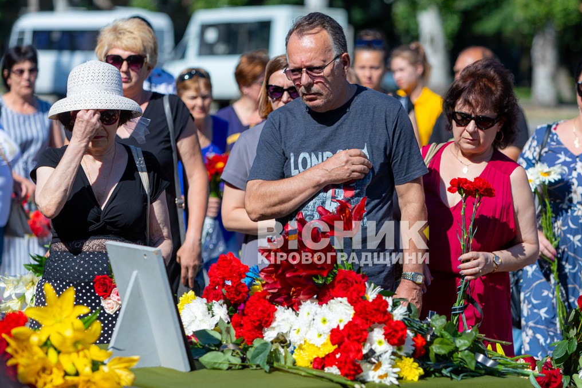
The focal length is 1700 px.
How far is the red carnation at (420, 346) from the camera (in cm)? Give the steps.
Opposite edges: (417, 333), (417, 358)
Actual span ≈ 7.4 cm
Span in pixels = 358 - 333 = 25 px
Distance from the camera = focal length * actual span / span in pixels = 1700 * 7.4 / 25 = 503.2 cm
